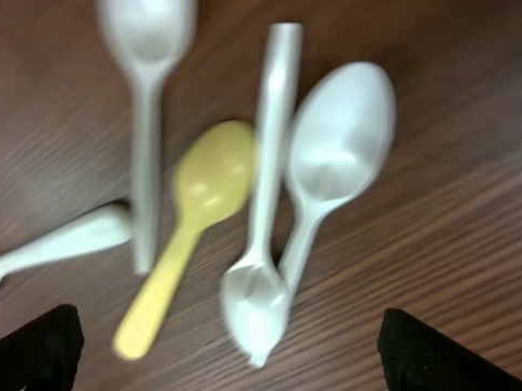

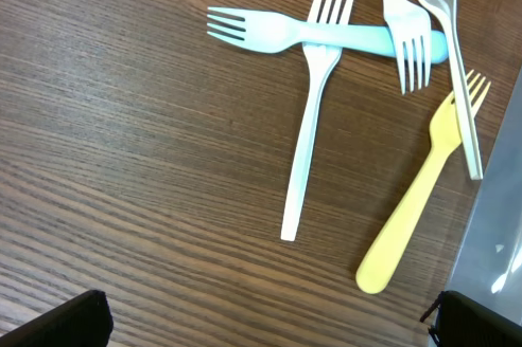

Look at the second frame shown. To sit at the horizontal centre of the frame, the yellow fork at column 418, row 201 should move left.
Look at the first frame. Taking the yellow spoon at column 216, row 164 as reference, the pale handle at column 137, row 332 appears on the left side in the photo.
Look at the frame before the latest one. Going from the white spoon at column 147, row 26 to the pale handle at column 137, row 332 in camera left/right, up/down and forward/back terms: 1.9 cm to the left, 15.1 cm down and 5.8 cm forward.
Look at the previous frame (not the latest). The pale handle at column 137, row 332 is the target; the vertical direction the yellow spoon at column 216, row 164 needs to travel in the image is down.
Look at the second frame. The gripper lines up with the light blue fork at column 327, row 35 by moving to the right.
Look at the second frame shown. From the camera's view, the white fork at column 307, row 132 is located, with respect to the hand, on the right.
